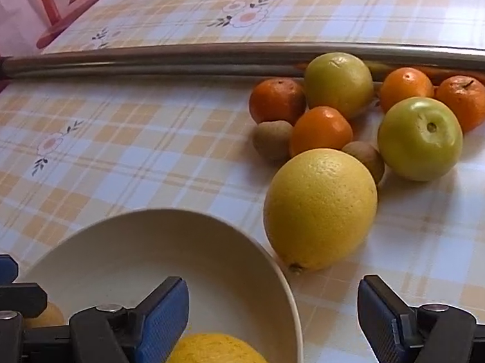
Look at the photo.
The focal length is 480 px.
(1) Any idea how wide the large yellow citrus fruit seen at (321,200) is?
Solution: 59 mm
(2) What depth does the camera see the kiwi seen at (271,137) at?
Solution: 307 mm
